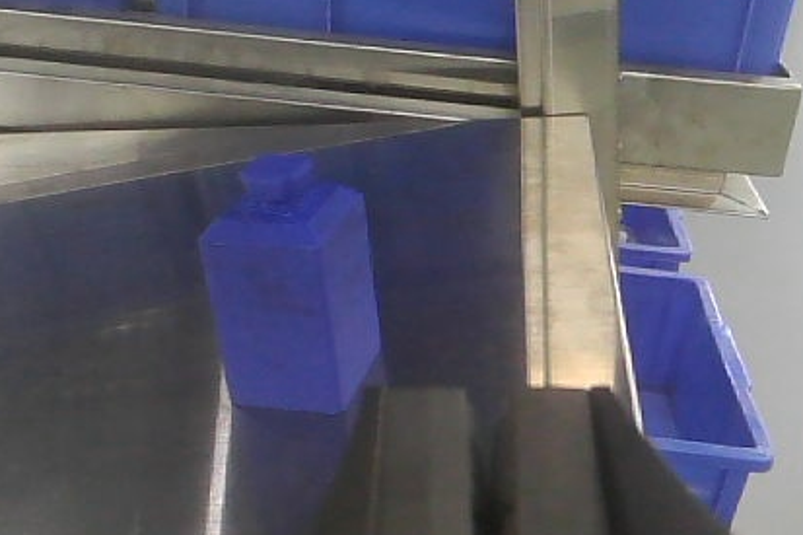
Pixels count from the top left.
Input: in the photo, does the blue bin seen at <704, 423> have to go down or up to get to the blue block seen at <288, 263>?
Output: up
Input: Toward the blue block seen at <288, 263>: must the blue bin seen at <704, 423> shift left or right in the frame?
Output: left
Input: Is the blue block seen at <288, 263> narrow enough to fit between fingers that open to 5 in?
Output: Yes
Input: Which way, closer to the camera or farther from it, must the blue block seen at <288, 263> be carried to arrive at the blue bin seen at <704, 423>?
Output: farther
